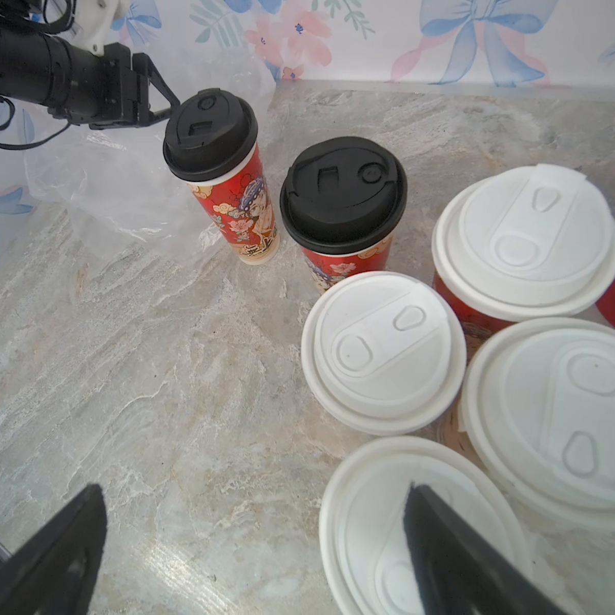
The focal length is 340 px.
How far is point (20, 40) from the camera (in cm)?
28.3
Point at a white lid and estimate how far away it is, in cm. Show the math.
Location: (382, 336)
Opposite edges: (301, 353), (465, 353)
Size in the image = 465 - 301 = 164 px
Actual size ~ 8.8 cm
Distance from the camera = focal length * actual size / size in the image = 340 * 8.8 / 164 = 18.2 cm
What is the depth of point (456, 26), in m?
0.439
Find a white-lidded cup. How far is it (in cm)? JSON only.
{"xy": [583, 424], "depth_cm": 15.0}
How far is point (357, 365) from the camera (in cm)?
18.8
